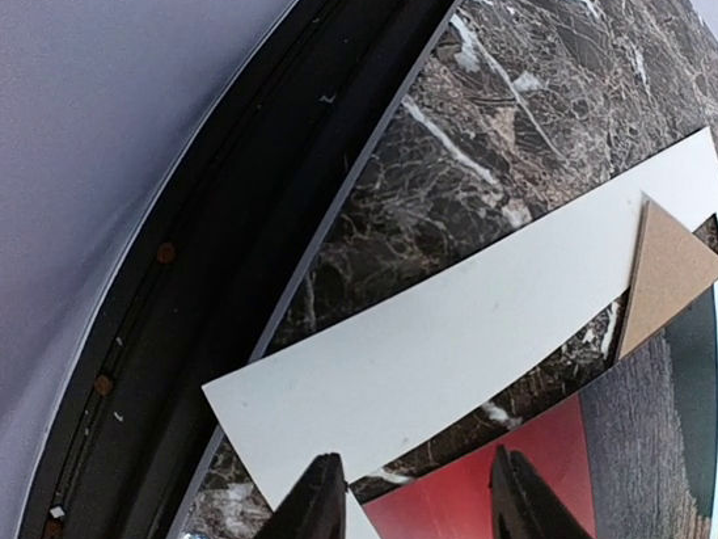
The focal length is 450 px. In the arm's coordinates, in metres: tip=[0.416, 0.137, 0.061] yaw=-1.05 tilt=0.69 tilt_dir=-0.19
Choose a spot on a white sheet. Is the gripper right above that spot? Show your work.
White sheet: pixel (376, 383)
Where the gripper would land: (351, 419)
Gap right in the picture ≈ 0.009 m
Gap up in the picture ≈ 0.011 m
Picture right, in the arm's axes = (cos(yaw), sin(yaw)) = (cos(-1.05), sin(-1.05)) = (0.498, -0.867)
Picture up, in the arm's axes = (-sin(yaw), cos(yaw)) = (0.867, 0.498)
Move = gap right × picture right + gap up × picture up = 0.009 × (0.498, -0.867) + 0.011 × (0.867, 0.498) = (0.014, -0.002) m
Target = tip + move = (0.416, 0.137) + (0.014, -0.002) = (0.430, 0.135) m
Length of the move = √(0.014² + (-0.002)²) = 0.014 m
Lined up (within 0.02 m)? 0.014 < 0.02, so yes
